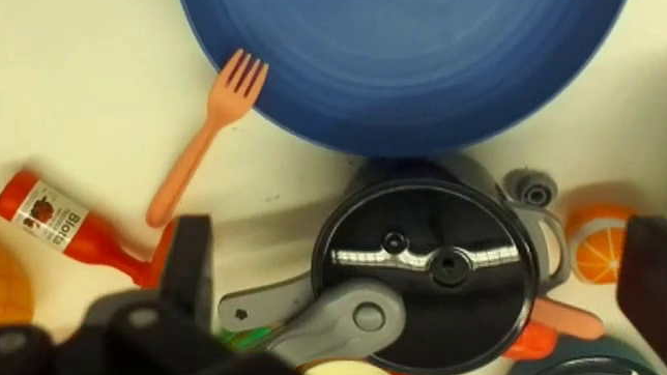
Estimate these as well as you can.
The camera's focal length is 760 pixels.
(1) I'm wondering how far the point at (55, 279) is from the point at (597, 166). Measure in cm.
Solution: Roughly 37.3cm.
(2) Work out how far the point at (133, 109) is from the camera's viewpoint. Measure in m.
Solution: The camera is 0.475m from the point at (133, 109).
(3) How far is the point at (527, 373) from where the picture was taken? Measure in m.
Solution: About 0.542m.
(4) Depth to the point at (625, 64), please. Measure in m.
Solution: 0.473m or so.
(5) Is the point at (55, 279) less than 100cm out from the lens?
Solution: Yes
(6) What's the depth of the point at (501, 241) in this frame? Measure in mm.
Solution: I'd say 421mm.
